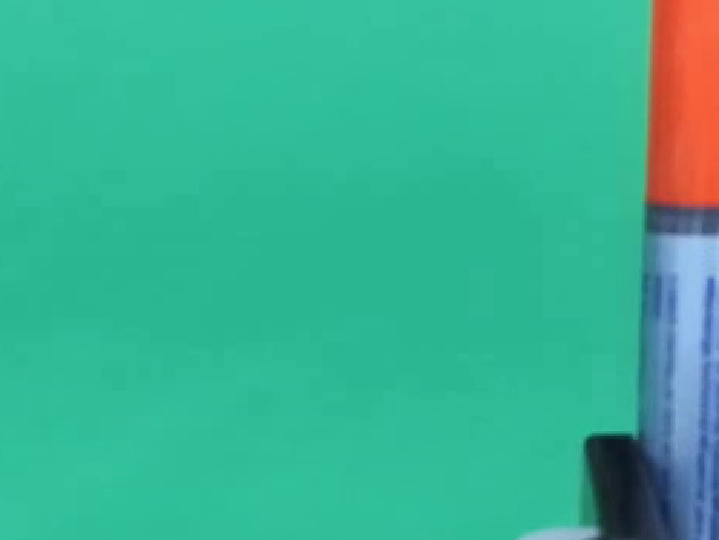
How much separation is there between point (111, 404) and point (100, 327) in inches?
1.49

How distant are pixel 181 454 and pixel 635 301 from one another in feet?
0.58

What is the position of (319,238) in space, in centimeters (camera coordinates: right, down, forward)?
(-1.5, -1.2, 45.5)

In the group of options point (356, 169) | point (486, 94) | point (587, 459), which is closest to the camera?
point (587, 459)

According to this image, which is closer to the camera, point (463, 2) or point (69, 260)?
point (69, 260)

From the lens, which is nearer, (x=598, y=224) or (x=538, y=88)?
(x=598, y=224)

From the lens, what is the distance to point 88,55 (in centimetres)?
55.2

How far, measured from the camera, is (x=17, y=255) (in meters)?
0.45

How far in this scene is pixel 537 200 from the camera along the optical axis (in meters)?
0.47

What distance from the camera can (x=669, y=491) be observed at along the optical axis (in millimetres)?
154

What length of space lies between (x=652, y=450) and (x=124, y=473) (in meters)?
0.25

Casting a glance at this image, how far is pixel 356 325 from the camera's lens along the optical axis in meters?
0.42

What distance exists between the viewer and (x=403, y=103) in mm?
517

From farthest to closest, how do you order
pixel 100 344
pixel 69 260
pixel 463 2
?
pixel 463 2
pixel 69 260
pixel 100 344

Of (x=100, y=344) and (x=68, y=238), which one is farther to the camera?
(x=68, y=238)

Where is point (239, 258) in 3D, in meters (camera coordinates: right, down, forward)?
(-0.045, -0.004, 0.447)

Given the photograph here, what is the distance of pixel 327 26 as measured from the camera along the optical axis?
0.56 metres

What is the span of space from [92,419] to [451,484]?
12.5 centimetres

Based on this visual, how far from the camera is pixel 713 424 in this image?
15.1cm

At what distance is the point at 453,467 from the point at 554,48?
10.02 inches

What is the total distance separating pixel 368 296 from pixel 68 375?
0.11 metres

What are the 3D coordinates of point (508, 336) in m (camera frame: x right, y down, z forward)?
(0.055, 0.025, 0.413)

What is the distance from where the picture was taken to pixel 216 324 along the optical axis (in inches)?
16.65
